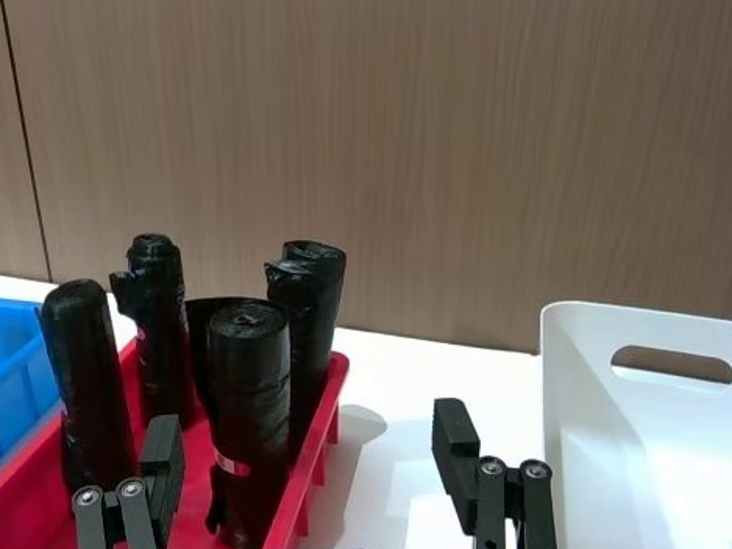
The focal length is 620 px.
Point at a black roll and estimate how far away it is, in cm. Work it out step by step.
Pixel: (97, 442)
Edge pixels: (59, 389), (121, 380)
Size in pixels = sqrt((121 - 59)^2 + (389 - 380)^2) = 63 px
Actual size: about 3.7 cm
Depth = focal length * actual size / size in pixels = 620 * 3.7 / 63 = 36.4 cm
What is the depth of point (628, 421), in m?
0.466
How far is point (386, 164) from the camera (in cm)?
57.8
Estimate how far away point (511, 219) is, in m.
0.560
